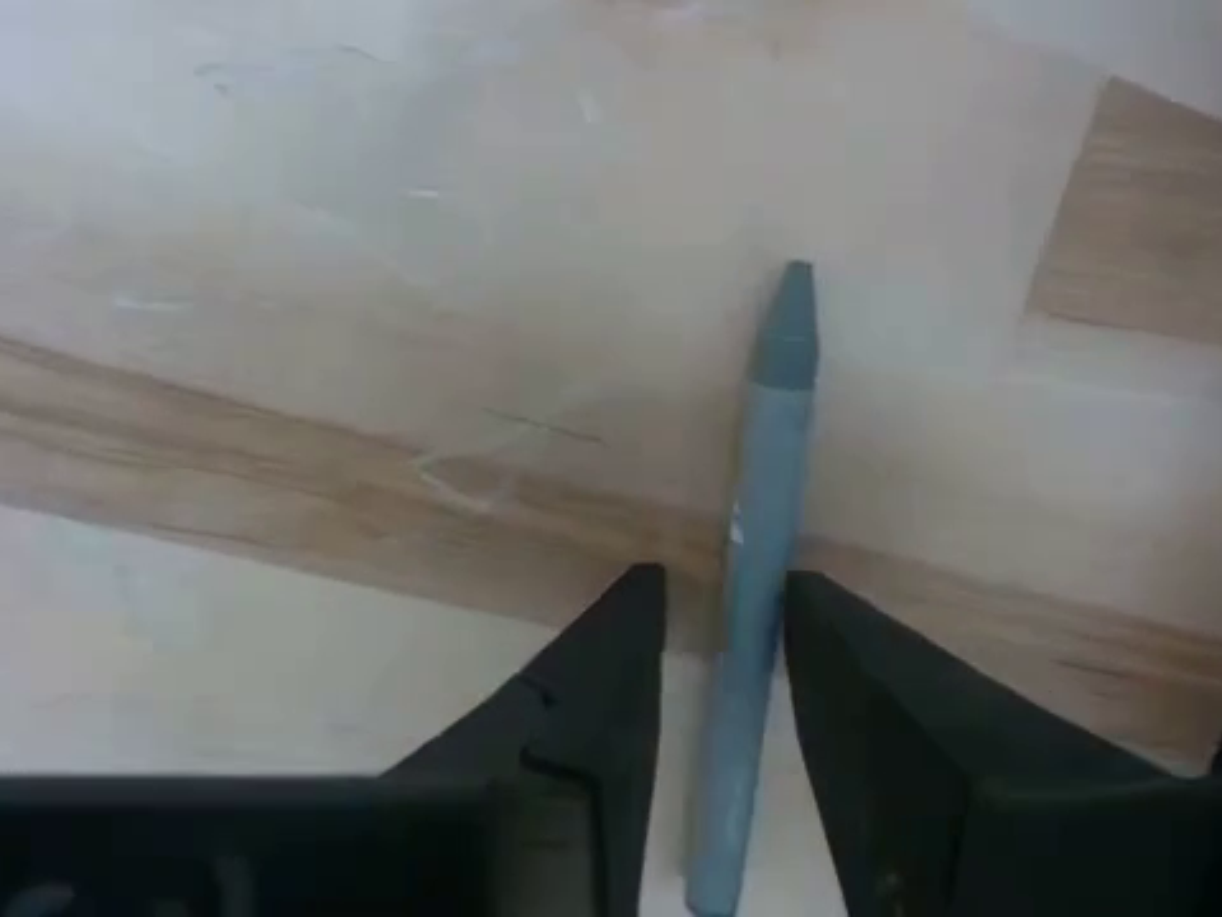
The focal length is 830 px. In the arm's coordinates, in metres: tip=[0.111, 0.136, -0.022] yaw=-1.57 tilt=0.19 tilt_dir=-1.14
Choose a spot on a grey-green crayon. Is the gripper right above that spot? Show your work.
Grey-green crayon: at (757, 533)
Going straight down, the gripper lands at: (726, 608)
Error right in the picture ≈ 0.002 m
Error up in the picture ≈ 0.013 m
Picture right, in the arm's axes = (cos(yaw), sin(yaw)) = (cos(-1.57), sin(-1.57)) = (0.001, -1.000)
Picture up, in the arm's axes = (-sin(yaw), cos(yaw)) = (1.000, 0.001)
Move = error right × picture right + error up × picture up = 0.002 × (0.001, -1.000) + 0.013 × (1.000, 0.001) = (0.013, -0.002) m
New position = tip + move = (0.111, 0.136) + (0.013, -0.002) = (0.124, 0.134) m
Length of the move = √(0.013² + (-0.002)²) = 0.013 m
Lined up (within 0.02 m)? 0.013 < 0.02, so yes
